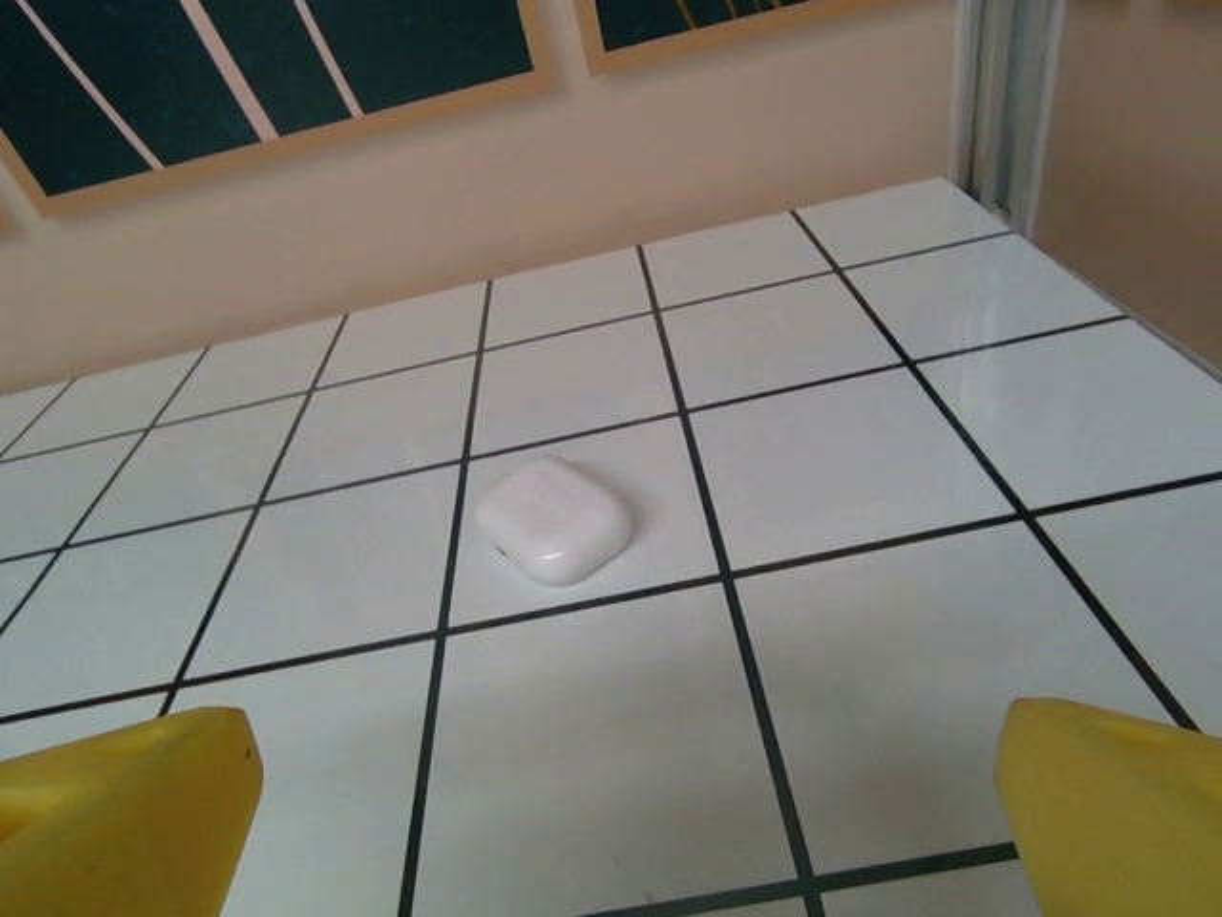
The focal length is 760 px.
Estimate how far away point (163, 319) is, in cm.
51.1
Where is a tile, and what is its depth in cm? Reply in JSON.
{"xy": [608, 726], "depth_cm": 21.8}
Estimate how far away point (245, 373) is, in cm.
46.4
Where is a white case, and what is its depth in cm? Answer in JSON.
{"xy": [558, 524], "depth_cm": 26.9}
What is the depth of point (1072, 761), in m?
0.08
